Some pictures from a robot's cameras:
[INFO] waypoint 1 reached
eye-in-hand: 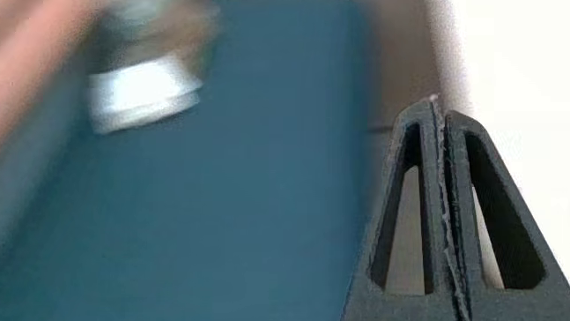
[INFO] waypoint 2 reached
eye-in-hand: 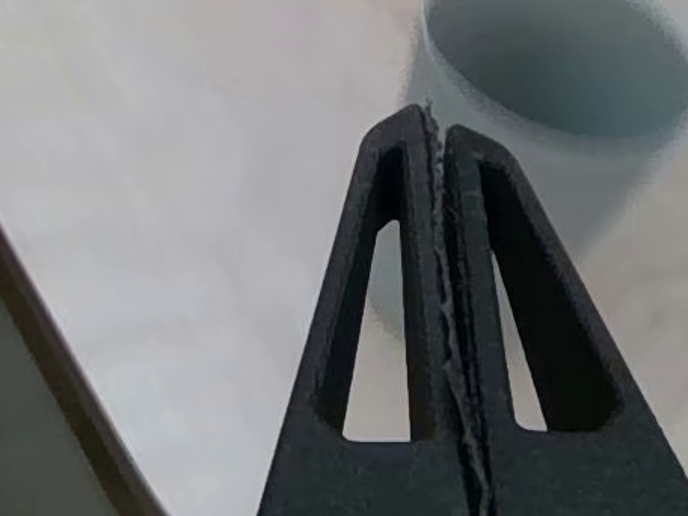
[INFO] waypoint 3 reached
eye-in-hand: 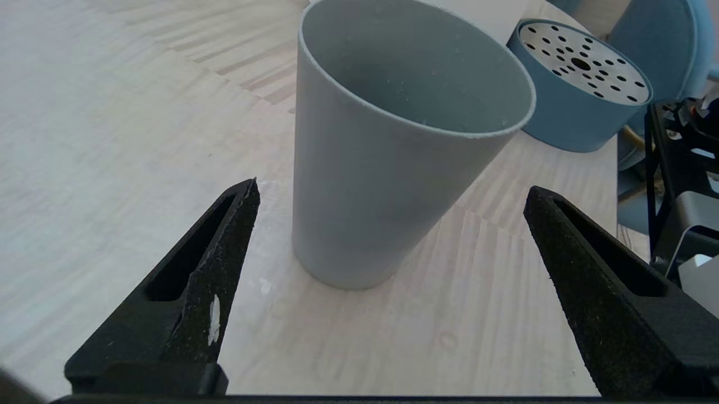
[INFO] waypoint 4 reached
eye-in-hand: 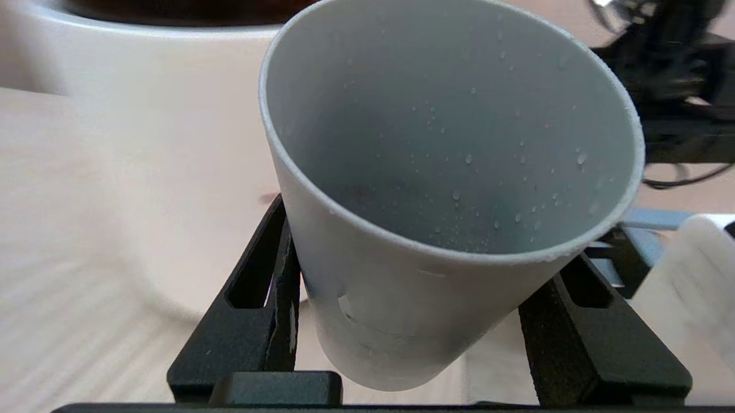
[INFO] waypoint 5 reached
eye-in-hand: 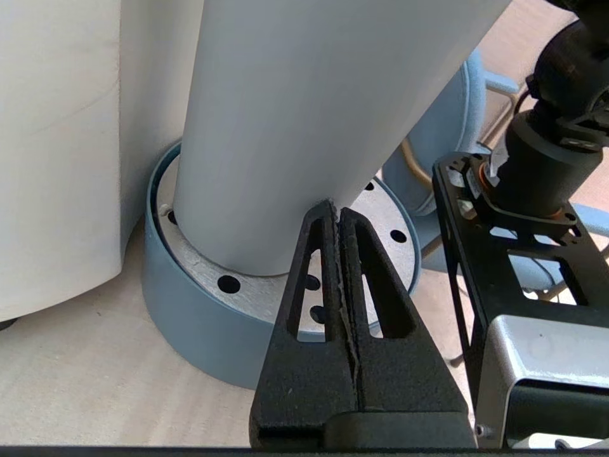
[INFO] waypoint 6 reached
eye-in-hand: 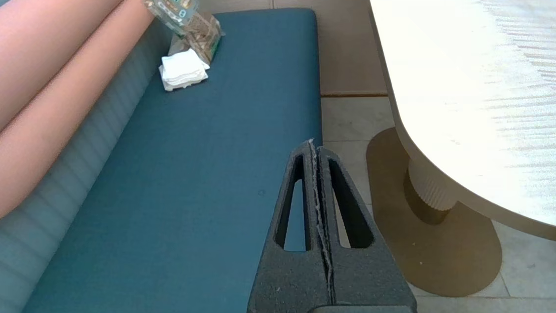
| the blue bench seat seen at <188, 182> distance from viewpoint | 638 millimeters |
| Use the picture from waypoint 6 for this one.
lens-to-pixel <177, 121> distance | 769 millimeters |
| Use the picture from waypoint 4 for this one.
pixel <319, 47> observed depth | 89 millimeters |
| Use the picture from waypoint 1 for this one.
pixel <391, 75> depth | 1631 millimeters |
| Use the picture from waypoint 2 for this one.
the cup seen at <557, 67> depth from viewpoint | 298 millimeters |
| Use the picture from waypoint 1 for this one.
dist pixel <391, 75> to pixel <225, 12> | 602 millimeters |
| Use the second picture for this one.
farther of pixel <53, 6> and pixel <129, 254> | Pixel <53, 6> |
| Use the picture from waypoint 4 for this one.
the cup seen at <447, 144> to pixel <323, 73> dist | 48 millimeters |
